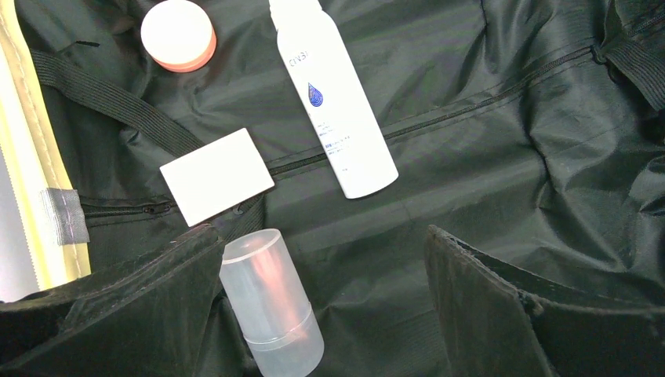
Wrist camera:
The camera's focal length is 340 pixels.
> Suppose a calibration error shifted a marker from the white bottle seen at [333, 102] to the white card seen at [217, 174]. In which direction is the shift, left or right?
Left
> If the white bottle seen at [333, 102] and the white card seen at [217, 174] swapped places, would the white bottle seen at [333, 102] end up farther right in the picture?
No
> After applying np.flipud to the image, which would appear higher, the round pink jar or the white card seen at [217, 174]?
The white card
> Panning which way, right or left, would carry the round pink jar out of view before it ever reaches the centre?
Right
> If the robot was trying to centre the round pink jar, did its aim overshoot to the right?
Yes
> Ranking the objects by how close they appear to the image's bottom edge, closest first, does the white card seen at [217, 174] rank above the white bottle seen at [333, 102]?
Yes
